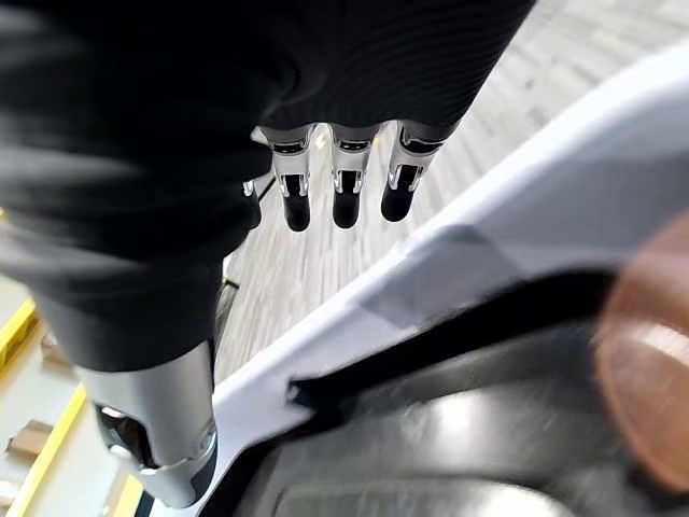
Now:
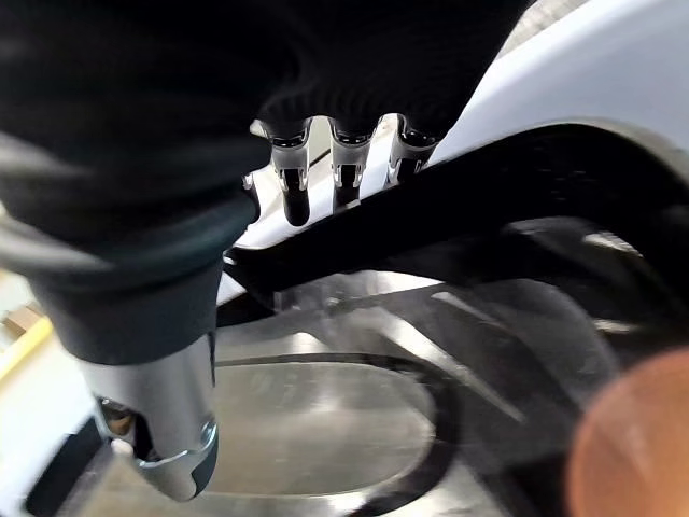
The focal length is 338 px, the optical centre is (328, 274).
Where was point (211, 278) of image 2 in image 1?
on the gripper
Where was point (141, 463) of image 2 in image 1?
on the gripper
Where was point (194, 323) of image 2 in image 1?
on the gripper
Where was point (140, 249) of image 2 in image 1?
on the gripper
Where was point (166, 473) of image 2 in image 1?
on the gripper
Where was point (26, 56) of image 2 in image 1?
on the gripper
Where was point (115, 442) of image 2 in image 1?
on the gripper
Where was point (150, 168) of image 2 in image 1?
on the gripper
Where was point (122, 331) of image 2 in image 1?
on the gripper
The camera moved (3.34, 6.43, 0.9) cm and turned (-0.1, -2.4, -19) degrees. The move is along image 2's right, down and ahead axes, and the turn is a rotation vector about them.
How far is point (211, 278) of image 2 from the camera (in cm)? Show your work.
Match in image 1: it moves with the camera, so can't triangulate
Estimated depth ≈ 6.7 cm
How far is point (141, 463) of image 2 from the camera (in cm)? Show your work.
Match in image 1: it moves with the camera, so can't triangulate
Estimated depth ≈ 8.0 cm
